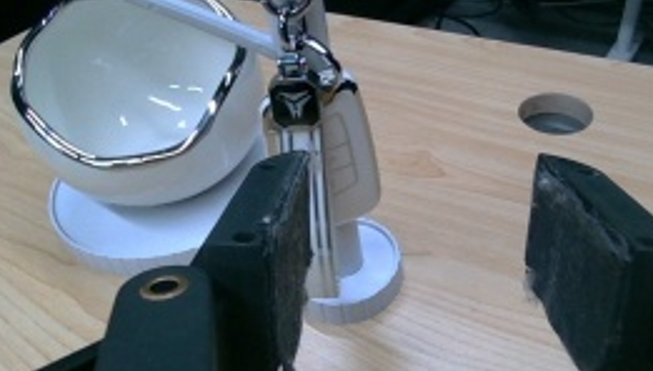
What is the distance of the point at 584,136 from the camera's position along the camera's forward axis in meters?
0.342

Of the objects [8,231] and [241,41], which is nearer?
[241,41]

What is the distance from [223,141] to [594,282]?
242mm

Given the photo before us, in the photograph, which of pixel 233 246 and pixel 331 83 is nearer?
pixel 233 246

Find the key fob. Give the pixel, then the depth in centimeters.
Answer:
(331, 134), 19.7 centimeters

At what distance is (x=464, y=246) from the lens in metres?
0.291

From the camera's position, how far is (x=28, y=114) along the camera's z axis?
0.954 feet

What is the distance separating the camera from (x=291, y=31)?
0.175 meters

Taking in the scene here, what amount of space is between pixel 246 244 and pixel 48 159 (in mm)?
257

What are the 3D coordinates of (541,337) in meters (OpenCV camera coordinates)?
(0.100, 0.070, 0.244)

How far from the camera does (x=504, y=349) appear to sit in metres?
0.243

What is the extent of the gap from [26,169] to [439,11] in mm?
1686

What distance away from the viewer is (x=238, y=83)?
0.954 ft

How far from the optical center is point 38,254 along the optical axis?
0.344 metres

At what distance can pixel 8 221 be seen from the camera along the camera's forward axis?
37.2cm

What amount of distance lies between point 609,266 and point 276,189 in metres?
0.053

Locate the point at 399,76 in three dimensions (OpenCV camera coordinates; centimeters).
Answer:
(5.9, -8.7, 42.9)

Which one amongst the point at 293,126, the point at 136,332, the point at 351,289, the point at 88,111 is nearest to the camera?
the point at 136,332
